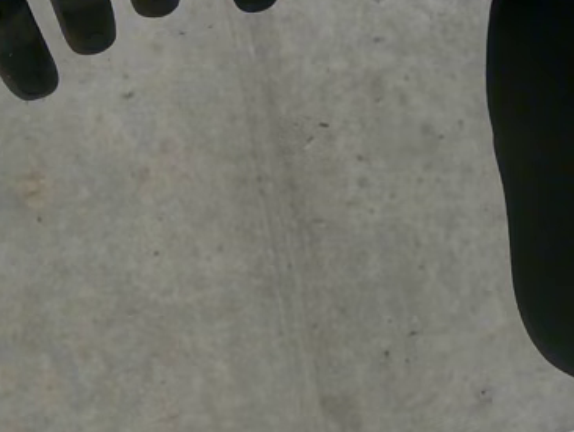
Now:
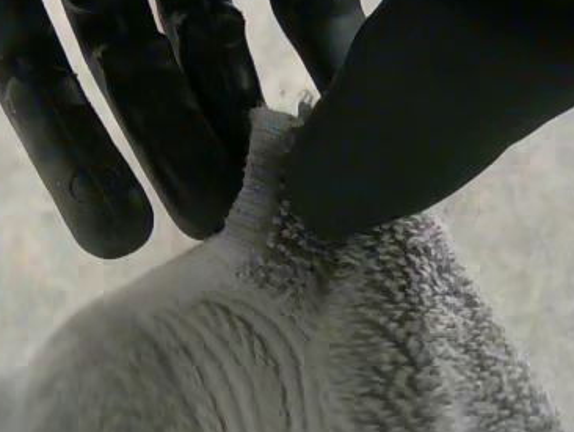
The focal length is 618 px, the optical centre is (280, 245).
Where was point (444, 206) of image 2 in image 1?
hidden
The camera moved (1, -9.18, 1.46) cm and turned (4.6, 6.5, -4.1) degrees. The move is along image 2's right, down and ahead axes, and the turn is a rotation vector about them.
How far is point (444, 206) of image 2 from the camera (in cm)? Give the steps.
In image 1: hidden, so can't triangulate
Estimated depth ≈ 80.2 cm
